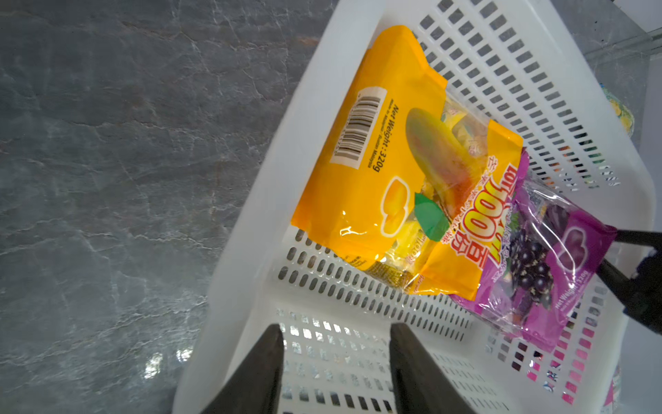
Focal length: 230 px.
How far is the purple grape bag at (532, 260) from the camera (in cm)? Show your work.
Real size ≈ 11.9 cm
Edges: (497, 326), (566, 199)
Size in the image = √((566 − 497)² + (326 − 199)²) = 145 px
Distance from the camera = focal length × real size ÷ size in the image = 230 × 11.9 ÷ 145 = 18.9 cm
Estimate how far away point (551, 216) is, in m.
0.202
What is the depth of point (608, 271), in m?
0.195
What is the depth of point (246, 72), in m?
0.172
